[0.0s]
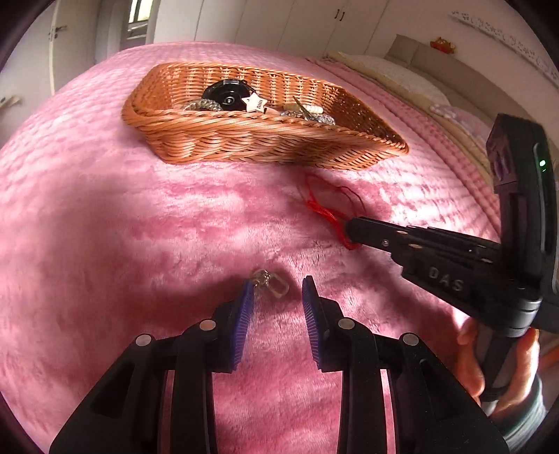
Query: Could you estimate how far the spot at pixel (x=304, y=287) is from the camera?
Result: 11.6 centimetres
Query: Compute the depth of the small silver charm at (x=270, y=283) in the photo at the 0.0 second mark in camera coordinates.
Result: 12.7 centimetres
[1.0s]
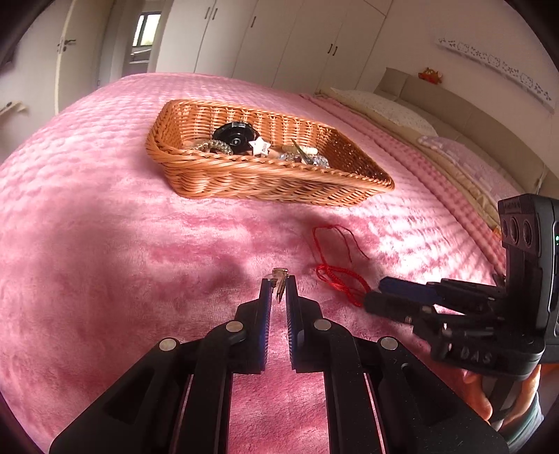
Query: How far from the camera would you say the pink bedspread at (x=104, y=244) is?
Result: 12.4 centimetres
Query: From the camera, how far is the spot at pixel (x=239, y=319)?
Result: 8.8 centimetres
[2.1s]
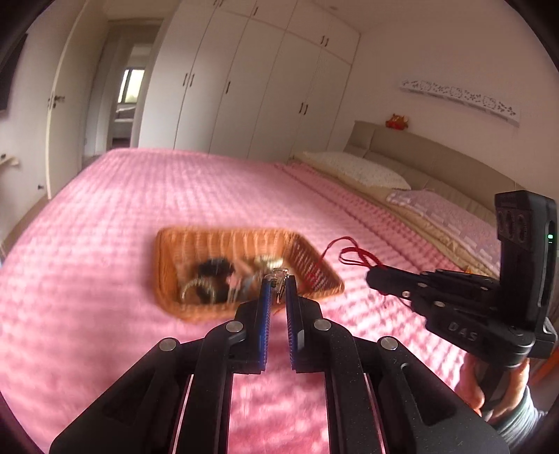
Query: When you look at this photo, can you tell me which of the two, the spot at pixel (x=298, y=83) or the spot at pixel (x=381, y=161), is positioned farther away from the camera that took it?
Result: the spot at pixel (x=298, y=83)
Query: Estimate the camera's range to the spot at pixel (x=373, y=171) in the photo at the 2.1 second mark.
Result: 119.7 centimetres
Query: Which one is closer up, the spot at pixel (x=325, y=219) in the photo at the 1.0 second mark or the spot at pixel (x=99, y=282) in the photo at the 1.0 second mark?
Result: the spot at pixel (x=99, y=282) in the photo at the 1.0 second mark
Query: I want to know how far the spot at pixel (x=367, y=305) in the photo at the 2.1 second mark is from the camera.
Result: 40.1 centimetres
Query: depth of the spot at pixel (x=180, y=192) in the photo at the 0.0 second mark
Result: 14.7 centimetres
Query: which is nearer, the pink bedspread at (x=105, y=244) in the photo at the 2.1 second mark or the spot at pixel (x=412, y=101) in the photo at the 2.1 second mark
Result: the pink bedspread at (x=105, y=244) in the photo at the 2.1 second mark
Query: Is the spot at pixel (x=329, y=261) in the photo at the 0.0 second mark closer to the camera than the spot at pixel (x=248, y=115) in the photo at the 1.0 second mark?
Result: yes
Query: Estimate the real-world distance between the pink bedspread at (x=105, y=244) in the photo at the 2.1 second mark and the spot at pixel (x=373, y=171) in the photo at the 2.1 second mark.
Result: 132.9 centimetres
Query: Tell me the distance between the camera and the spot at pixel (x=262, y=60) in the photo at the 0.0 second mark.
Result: 58.5 centimetres
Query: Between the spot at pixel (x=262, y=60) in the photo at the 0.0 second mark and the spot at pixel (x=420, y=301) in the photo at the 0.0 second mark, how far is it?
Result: 81.4 centimetres
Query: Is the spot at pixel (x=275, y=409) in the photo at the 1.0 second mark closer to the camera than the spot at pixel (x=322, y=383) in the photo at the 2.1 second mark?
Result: yes
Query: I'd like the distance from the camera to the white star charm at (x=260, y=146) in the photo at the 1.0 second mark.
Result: 21.1 centimetres
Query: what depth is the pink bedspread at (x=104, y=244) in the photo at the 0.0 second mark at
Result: 10.4 centimetres
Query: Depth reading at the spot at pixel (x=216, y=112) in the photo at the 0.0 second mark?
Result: 12.0 centimetres
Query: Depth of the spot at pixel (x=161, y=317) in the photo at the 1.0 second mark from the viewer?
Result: 10.9 centimetres
